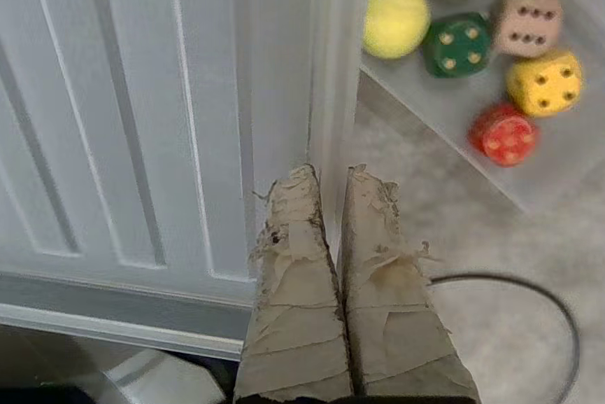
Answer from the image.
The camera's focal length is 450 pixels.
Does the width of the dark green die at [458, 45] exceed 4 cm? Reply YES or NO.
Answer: YES
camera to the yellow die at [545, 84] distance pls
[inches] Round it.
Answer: approximately 16 in
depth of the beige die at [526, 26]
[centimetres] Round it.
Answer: approximately 38 cm
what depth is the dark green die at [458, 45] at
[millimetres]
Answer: approximately 386 mm
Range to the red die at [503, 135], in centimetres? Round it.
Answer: approximately 42 cm
